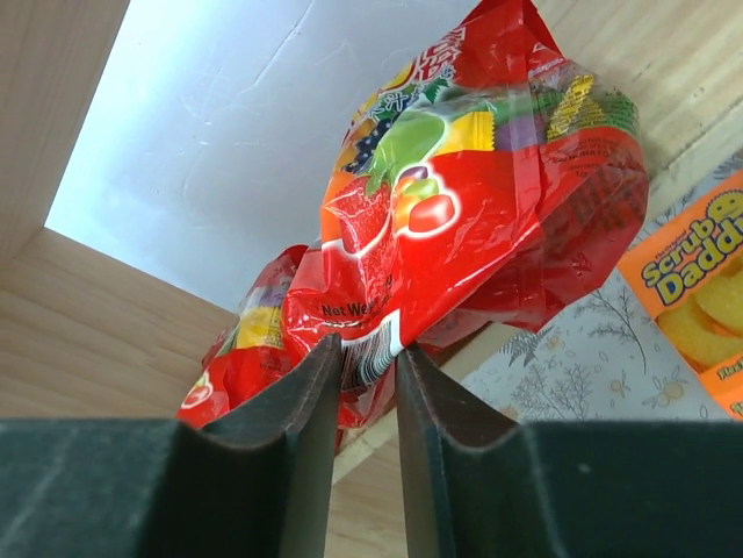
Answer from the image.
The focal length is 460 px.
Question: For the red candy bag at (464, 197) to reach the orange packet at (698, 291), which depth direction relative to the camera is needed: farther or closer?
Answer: farther

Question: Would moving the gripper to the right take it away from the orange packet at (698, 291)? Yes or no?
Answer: no

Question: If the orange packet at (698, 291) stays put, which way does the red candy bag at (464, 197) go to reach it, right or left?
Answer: right

